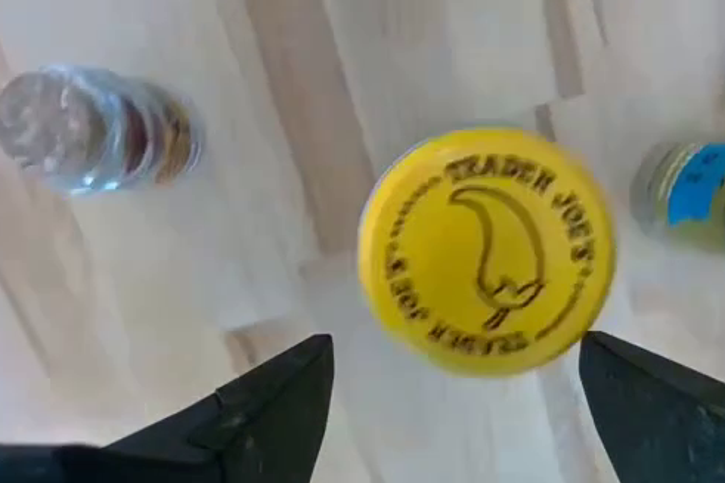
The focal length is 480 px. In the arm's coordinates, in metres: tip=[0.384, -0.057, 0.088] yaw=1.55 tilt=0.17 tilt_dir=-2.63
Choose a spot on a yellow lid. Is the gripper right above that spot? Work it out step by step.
Yellow lid: pixel (488, 242)
Where the gripper would land: (451, 353)
Offset right in the image ~ 0.006 m
Offset up in the image ~ 0.027 m
Image right, in the arm's axes = (cos(yaw), sin(yaw)) = (cos(1.55), sin(1.55)) = (0.021, 1.000)
Image up, in the arm's axes = (-sin(yaw), cos(yaw)) = (-1.000, 0.021)
Move = offset right * image right + offset up * image up = 0.006 * (0.021, 1.000) + 0.027 * (-1.000, 0.021) = (-0.027, 0.007) m
New position = tip + move = (0.384, -0.057) + (-0.027, 0.007) = (0.357, -0.050) m
Distance to move = sqrt((-0.027)**2 + 0.007**2) = 0.028 m
Lined up (within 0.02 m)? 0.028 >= 0.02, so no
